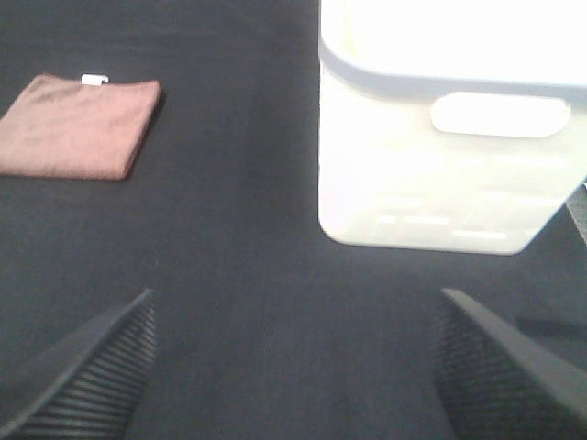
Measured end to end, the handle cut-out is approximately 9.7 centimeters.
